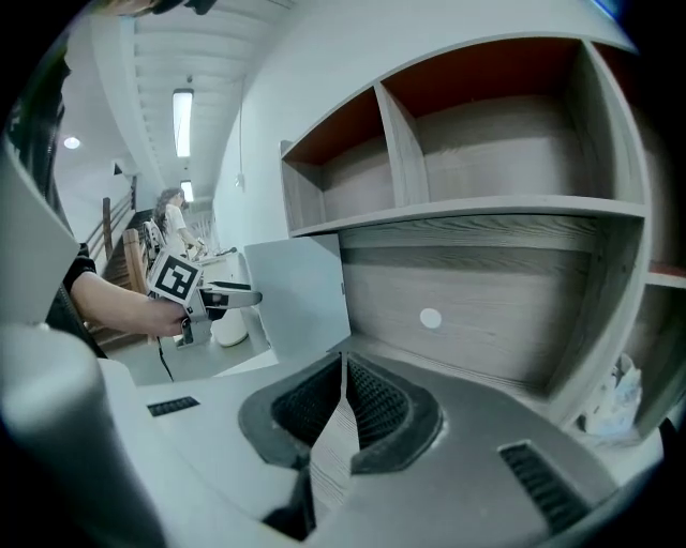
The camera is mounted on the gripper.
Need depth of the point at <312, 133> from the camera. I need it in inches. 11.0 inches
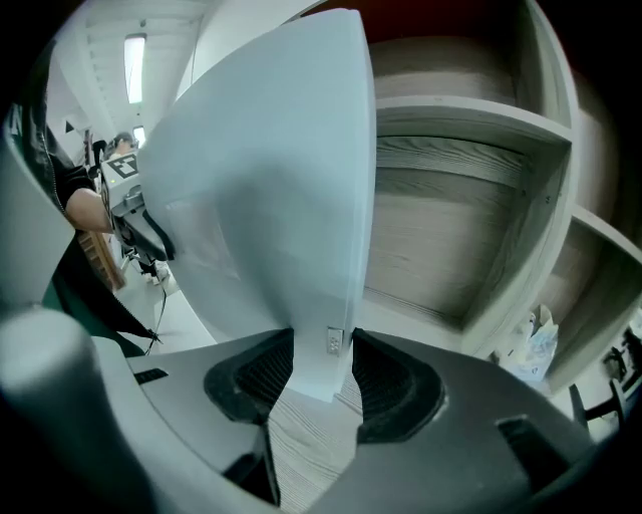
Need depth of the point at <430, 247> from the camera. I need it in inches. 9.9 inches
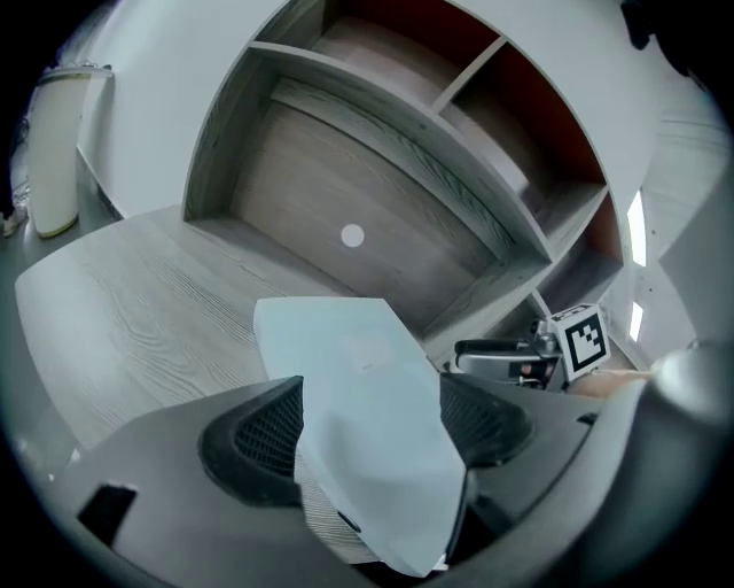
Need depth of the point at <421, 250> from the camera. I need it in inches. 14.5 inches
